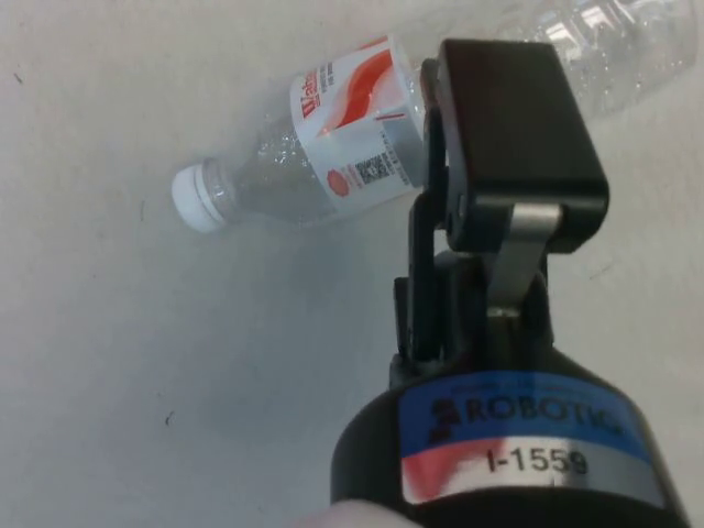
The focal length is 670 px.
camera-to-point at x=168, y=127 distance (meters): 0.328
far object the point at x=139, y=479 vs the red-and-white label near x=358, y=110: point at x=139, y=479
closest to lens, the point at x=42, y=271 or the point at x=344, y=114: point at x=344, y=114
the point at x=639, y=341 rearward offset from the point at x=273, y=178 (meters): 0.146
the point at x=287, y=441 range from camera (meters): 0.488
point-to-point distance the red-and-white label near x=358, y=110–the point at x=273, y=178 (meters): 0.048
